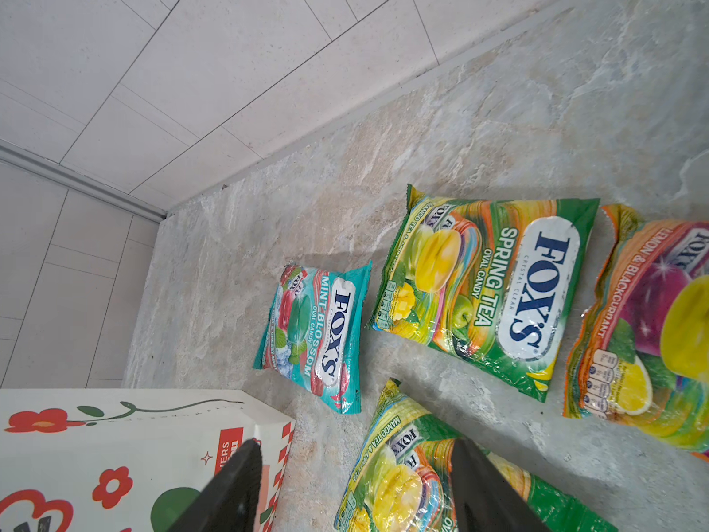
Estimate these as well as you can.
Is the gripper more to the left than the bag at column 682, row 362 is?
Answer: yep
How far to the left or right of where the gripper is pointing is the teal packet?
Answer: left: 4.4 centimetres
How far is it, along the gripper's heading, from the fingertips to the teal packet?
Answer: 19.5 centimetres
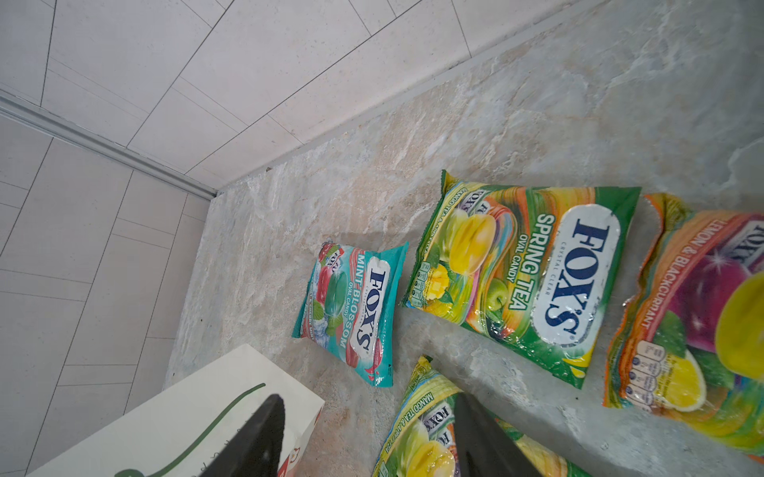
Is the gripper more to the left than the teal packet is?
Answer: nope
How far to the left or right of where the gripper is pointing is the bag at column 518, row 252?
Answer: right: 11.9 centimetres
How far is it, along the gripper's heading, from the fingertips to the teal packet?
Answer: 18.4 centimetres
